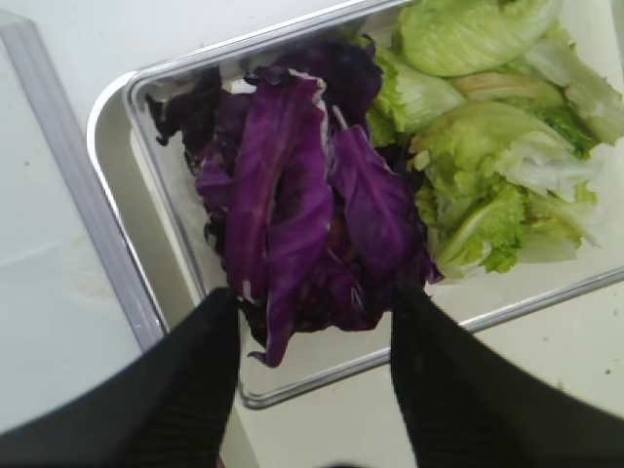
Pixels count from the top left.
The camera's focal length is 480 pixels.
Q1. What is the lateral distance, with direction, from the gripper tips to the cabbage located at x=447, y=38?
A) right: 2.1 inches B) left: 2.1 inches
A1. A)

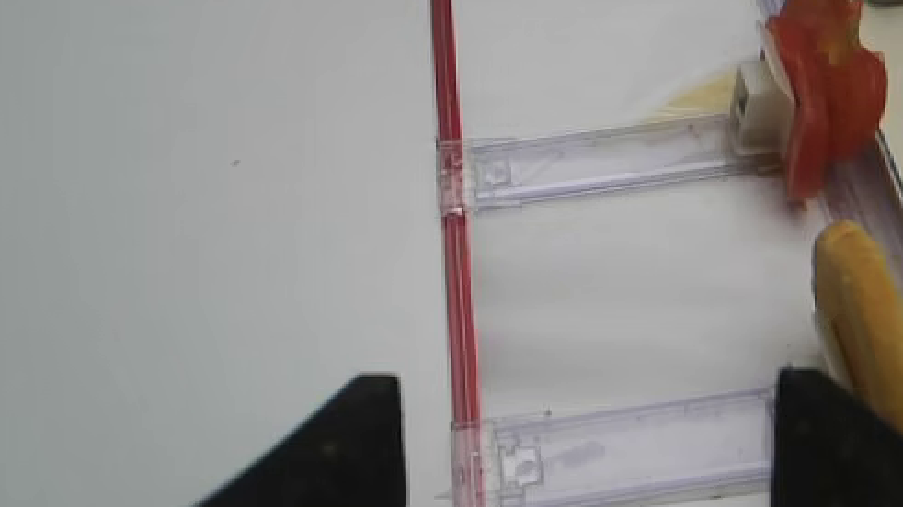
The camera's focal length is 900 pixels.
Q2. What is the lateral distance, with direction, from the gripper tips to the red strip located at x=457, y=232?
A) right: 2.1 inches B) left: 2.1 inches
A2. B)

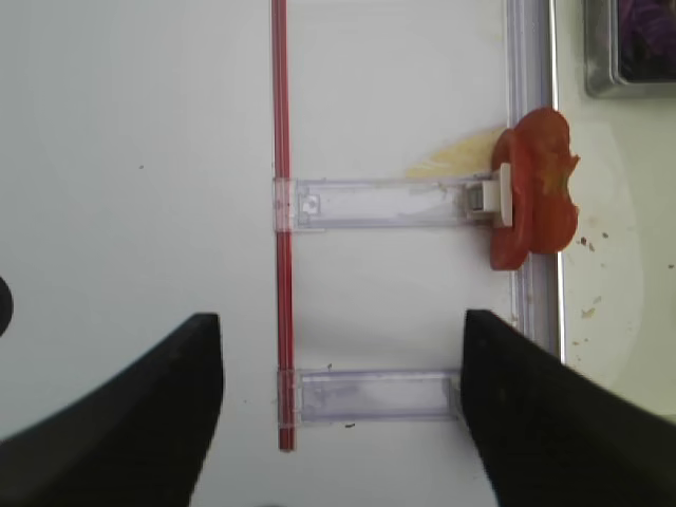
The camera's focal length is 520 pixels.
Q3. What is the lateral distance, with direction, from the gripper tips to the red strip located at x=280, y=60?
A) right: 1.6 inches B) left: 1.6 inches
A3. B)

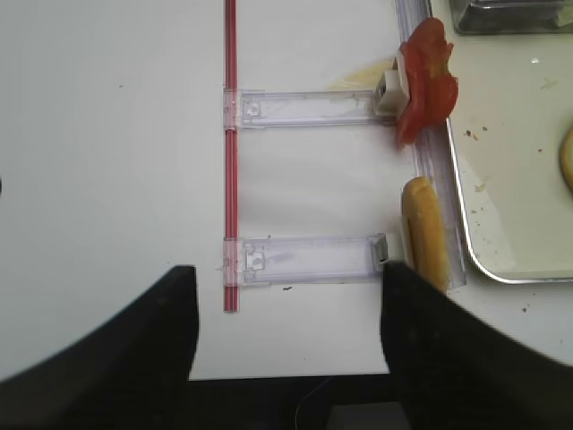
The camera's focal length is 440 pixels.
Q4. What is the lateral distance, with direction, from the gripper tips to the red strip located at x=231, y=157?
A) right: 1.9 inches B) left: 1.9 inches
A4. B)

